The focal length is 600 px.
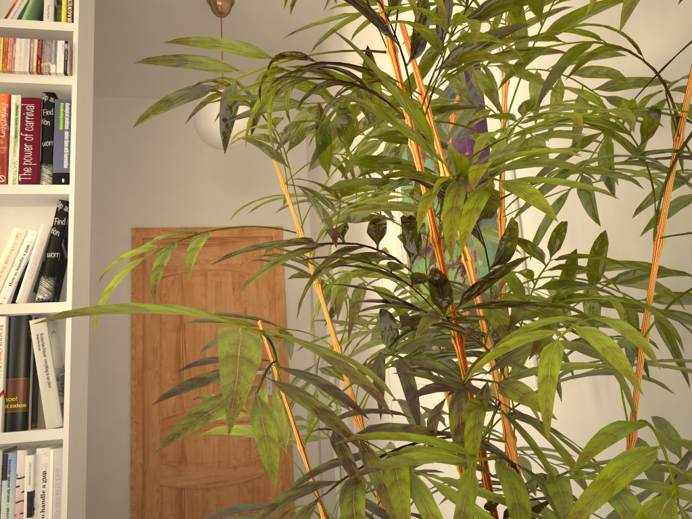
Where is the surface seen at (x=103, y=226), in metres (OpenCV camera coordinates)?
(-1.49, -0.17, 3.67)

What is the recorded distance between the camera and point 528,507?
0.38m

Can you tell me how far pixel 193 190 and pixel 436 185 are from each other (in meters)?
3.55

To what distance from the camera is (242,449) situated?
3.60 metres

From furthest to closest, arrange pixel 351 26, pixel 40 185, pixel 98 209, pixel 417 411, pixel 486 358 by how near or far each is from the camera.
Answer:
pixel 98 209 → pixel 351 26 → pixel 40 185 → pixel 417 411 → pixel 486 358

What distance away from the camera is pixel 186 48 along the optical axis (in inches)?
131

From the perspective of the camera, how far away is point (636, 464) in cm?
38

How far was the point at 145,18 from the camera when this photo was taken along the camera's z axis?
9.95 ft

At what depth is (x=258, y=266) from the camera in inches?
151

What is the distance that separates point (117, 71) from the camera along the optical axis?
353 centimetres

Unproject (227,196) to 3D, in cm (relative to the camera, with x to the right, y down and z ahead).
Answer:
(-77, -38, 387)

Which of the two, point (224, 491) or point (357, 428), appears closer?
point (357, 428)

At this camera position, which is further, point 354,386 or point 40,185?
point 354,386

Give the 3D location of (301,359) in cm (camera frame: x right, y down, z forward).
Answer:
(-28, 65, 376)

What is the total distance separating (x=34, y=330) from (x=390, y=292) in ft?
4.79

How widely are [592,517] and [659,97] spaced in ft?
2.32

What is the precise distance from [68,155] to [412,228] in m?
1.62

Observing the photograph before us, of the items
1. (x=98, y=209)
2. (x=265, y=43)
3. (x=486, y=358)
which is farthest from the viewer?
(x=98, y=209)

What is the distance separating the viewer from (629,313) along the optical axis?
75cm

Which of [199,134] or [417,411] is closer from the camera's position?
[417,411]

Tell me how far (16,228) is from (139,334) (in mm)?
1894

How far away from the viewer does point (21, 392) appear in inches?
66.5

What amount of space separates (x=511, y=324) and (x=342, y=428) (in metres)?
0.19
